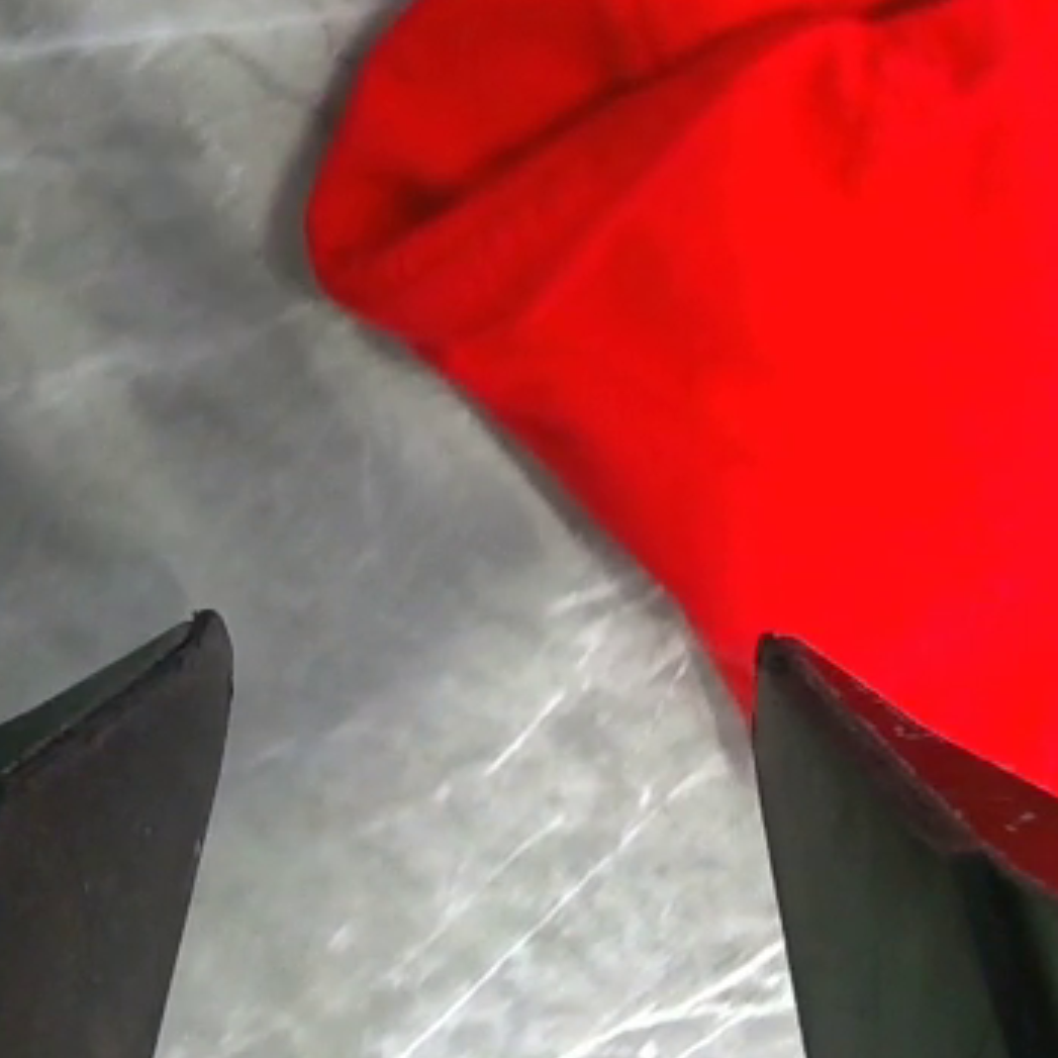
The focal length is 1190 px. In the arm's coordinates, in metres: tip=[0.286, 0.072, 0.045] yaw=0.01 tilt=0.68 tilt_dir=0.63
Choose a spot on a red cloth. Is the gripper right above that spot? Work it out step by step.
Red cloth: pixel (959, 210)
Where the gripper would land: (362, 532)
Offset right in the image ~ 0.098 m
Offset up in the image ~ 0.039 m
Image right, in the arm's axes = (cos(yaw), sin(yaw)) = (cos(0.01), sin(0.01)) = (1.000, 0.010)
Image up, in the arm's axes = (-sin(yaw), cos(yaw)) = (-0.010, 1.000)
Move = offset right * image right + offset up * image up = 0.098 * (1.000, 0.010) + 0.039 * (-0.010, 1.000) = (0.098, 0.040) m
Target = tip + move = (0.286, 0.072) + (0.098, 0.040) = (0.384, 0.112) m
Distance to move = sqrt(0.098**2 + 0.040**2) = 0.106 m
Lined up (within 0.02 m)? 0.106 >= 0.02, so no
